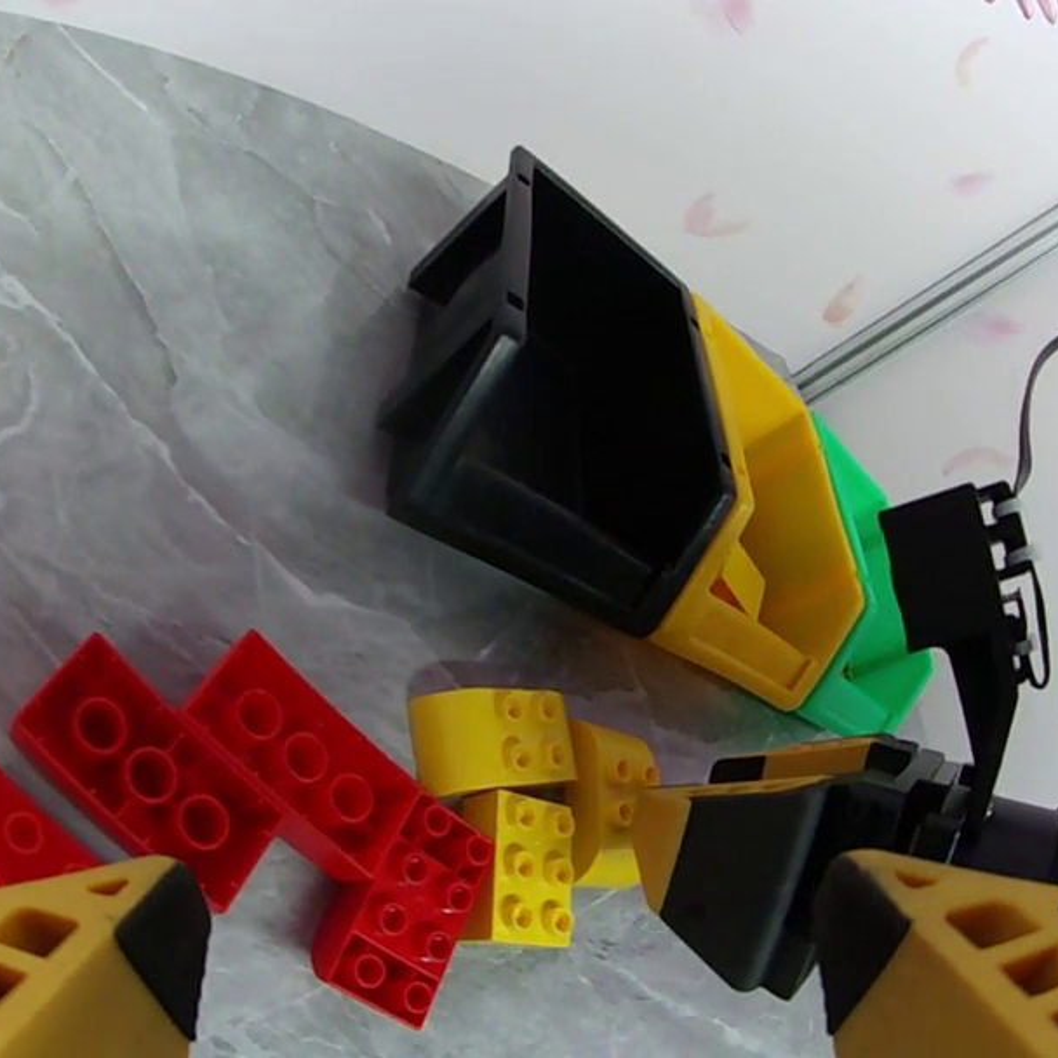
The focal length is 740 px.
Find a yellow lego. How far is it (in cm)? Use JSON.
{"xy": [481, 736], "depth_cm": 22.0}
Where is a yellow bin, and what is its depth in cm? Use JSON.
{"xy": [785, 526], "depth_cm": 39.1}
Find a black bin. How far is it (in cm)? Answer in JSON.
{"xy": [552, 416], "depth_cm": 35.5}
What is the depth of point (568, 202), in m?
0.31
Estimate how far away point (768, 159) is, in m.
0.46
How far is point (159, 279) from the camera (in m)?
0.23
